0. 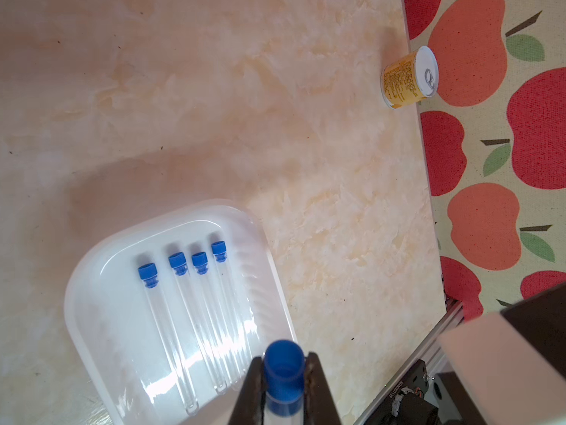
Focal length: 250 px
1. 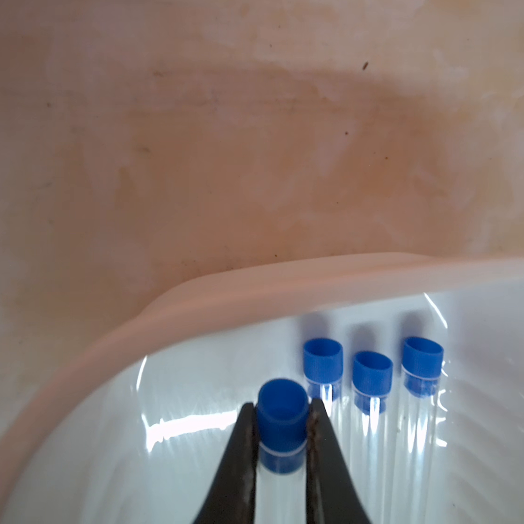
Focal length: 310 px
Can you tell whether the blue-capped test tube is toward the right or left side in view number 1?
Right
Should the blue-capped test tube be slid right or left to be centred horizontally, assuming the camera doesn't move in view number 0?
Right
